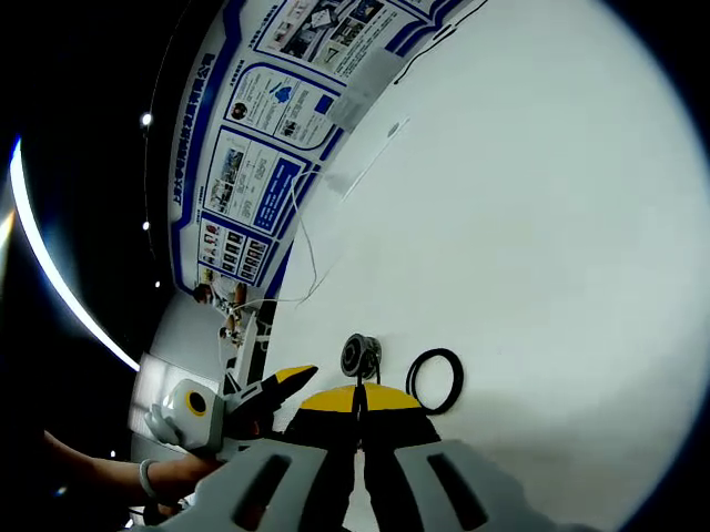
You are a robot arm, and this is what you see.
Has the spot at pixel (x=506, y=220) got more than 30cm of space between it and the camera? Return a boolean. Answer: false
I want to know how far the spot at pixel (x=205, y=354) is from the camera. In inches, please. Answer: 137.4in
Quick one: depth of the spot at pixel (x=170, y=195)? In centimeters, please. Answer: 220.5cm
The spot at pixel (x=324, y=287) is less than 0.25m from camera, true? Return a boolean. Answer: false
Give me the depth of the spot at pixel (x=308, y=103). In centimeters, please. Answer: 163.7cm
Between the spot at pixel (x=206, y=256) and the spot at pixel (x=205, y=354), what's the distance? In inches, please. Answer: 73.4in
